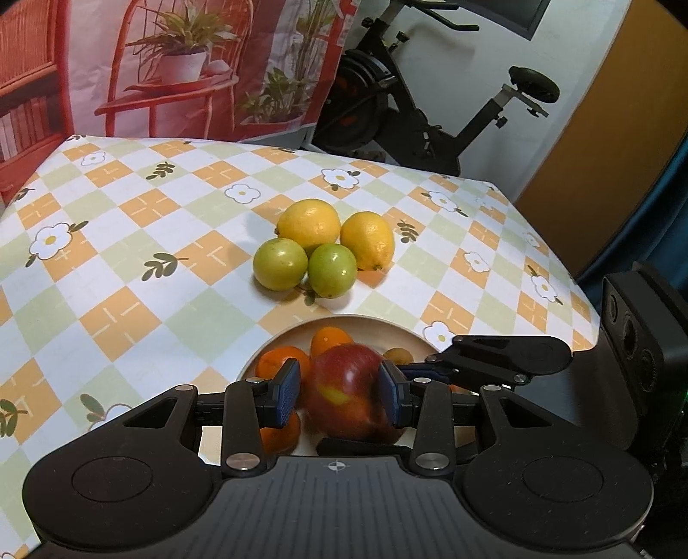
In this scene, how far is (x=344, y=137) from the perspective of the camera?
1.364 meters

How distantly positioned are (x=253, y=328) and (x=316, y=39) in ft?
3.712

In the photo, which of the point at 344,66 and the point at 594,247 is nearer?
the point at 594,247

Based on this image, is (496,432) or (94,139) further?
(94,139)

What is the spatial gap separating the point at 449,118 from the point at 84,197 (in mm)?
1479

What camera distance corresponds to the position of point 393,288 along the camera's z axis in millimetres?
335

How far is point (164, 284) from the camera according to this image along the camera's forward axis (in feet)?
0.837

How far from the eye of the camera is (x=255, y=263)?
268mm

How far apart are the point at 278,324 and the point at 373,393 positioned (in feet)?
0.448

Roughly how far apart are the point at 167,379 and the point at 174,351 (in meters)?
0.024

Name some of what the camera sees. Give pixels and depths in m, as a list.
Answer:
- red apple (344,389): 0.148 m
- exercise bike (409,112): 1.144 m
- checked tablecloth (128,240): 0.271 m
- beige plate (379,329): 0.267 m

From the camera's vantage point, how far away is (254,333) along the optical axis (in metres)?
0.255

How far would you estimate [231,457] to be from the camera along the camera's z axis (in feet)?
0.201

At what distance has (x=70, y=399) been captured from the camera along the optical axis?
0.165 metres

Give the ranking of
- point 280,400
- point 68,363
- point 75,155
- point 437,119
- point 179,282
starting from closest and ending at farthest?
point 280,400, point 68,363, point 179,282, point 75,155, point 437,119

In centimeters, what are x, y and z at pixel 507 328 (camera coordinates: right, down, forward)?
(20.5, 4.6, 34.9)

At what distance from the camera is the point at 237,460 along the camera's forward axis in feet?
0.198

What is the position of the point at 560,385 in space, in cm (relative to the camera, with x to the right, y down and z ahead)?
(12.4, 5.3, 14.1)
